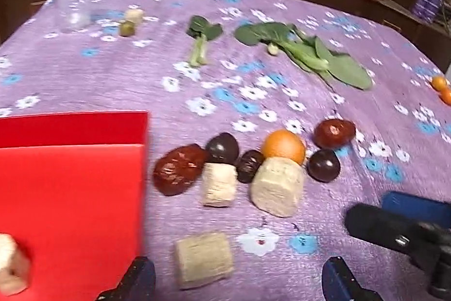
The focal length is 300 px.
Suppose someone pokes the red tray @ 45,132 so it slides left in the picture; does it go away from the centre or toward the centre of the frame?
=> Away from the centre
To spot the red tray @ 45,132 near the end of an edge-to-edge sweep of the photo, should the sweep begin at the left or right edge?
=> Right
